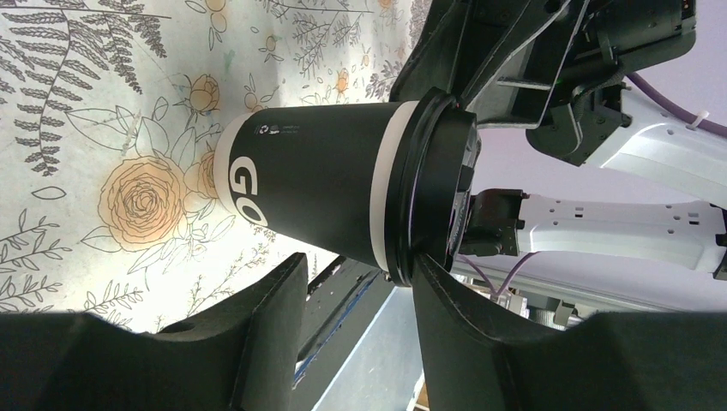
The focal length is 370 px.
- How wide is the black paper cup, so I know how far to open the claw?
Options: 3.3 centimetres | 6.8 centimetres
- 6.8 centimetres
